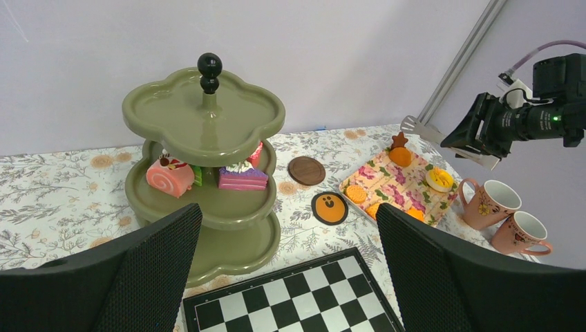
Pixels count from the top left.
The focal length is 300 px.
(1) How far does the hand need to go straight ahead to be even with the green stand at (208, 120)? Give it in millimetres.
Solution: Around 209 mm forward.
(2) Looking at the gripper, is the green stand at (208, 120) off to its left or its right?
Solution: My answer: left.
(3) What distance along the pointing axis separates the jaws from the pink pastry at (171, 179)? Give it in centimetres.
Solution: Close to 16.4 cm.
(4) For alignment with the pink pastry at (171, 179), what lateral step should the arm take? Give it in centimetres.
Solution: Roughly 16.3 cm to the left for the pink pastry at (171, 179).
